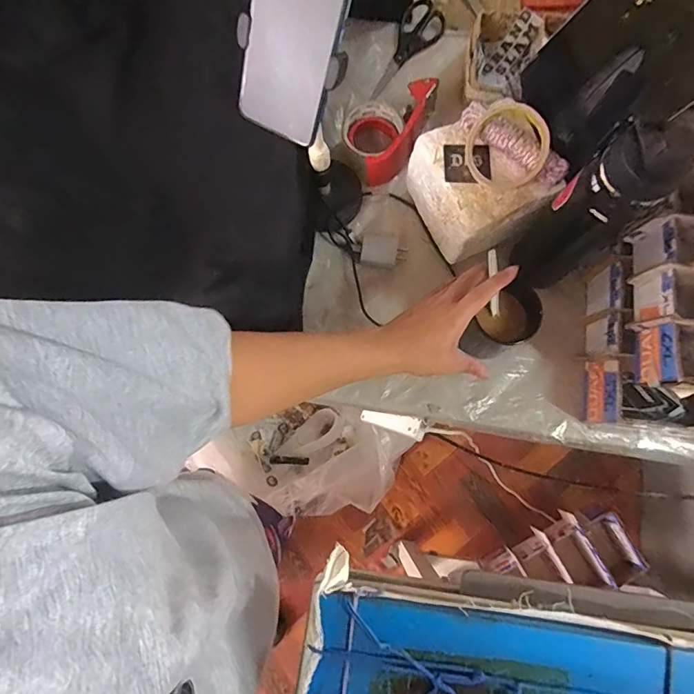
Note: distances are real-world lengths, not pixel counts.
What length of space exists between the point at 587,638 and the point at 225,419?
14.08 inches

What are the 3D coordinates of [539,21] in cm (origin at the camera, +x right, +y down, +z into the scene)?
(27.1, -46.0, 63.8)

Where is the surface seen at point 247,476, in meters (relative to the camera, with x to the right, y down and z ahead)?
(-0.212, 0.275, 0.962)

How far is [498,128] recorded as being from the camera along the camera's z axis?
0.524 m

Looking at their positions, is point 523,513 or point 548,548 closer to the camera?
point 548,548

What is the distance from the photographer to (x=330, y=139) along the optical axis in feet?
2.255

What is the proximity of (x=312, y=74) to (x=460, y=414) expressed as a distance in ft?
1.405

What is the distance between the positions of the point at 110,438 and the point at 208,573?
0.176 meters

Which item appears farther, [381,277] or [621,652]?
[381,277]

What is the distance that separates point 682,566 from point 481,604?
3.317 feet

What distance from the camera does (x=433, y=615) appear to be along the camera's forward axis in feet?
1.272

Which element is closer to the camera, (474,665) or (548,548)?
(474,665)

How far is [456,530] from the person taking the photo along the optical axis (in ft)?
4.312

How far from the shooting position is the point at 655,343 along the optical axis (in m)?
0.496

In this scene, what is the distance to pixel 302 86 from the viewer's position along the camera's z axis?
36.7cm

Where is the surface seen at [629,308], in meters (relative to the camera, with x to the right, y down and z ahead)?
(0.340, -0.046, 0.544)

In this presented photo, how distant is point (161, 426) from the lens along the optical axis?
0.990ft

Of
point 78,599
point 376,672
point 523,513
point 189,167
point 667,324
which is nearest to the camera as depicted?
point 78,599

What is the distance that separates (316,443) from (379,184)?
0.547 m

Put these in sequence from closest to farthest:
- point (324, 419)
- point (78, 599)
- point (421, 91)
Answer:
point (78, 599) < point (421, 91) < point (324, 419)

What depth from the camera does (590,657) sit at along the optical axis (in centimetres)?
37.8

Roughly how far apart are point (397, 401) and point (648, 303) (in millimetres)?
313

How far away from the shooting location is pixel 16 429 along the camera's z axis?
0.171 metres
